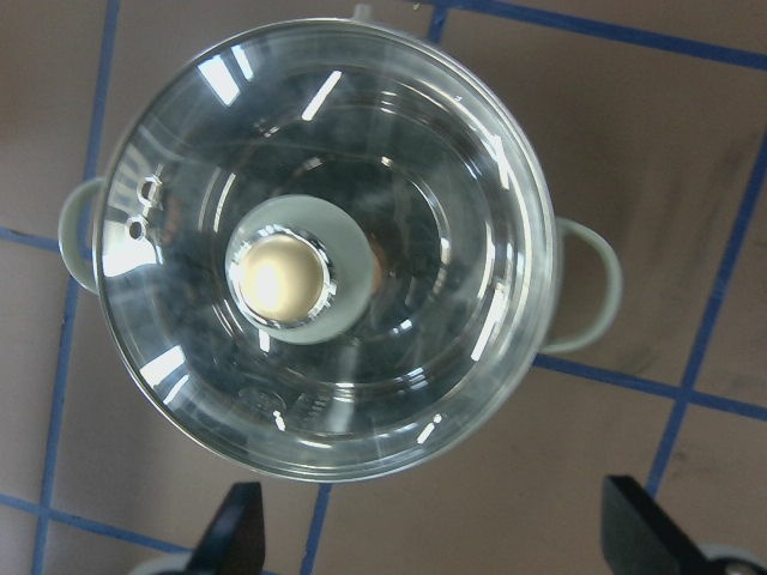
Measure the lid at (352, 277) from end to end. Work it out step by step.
Physical span ≈ 24.0 cm
Opposite edges: (165, 90), (489, 415)
Span in pixels = √((489 − 165)² + (415 − 90)²) = 459 px
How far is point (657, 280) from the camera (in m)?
0.399
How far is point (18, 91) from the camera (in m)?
0.438
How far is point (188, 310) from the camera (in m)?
0.336
